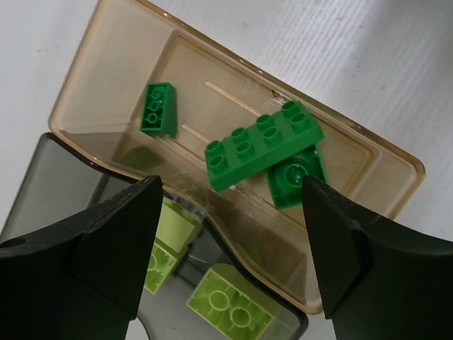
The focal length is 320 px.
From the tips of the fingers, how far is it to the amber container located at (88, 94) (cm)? 9.1 centimetres
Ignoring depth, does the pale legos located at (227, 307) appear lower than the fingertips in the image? yes
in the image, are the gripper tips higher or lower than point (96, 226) higher
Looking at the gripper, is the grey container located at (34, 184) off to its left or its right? left
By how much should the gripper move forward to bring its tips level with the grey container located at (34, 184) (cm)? 1.3 centimetres
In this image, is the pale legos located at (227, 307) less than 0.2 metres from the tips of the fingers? yes
